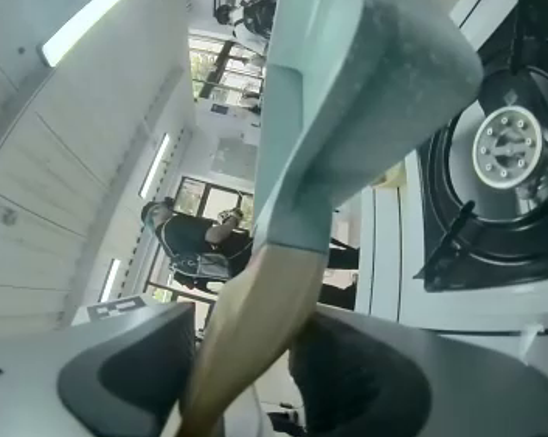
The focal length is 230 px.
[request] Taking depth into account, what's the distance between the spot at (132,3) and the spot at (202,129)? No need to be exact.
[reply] approx 3.0 m
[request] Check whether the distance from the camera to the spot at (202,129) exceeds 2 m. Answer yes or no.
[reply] yes
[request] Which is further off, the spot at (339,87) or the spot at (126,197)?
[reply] The spot at (126,197), I'd say.
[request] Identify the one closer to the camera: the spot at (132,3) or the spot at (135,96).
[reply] The spot at (132,3) is closest.
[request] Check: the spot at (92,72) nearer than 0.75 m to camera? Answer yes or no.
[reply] no
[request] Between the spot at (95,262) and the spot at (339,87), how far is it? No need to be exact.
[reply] Around 3.4 m.
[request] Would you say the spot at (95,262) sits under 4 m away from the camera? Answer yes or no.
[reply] yes
